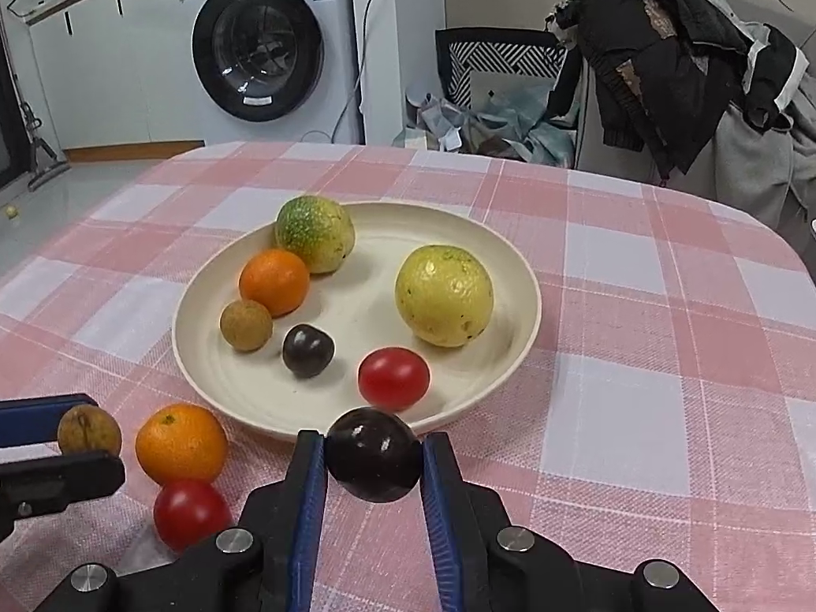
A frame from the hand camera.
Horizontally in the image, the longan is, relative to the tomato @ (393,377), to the left.
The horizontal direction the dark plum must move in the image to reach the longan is left.
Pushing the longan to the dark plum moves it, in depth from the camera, closer
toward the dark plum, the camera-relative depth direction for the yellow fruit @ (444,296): closer
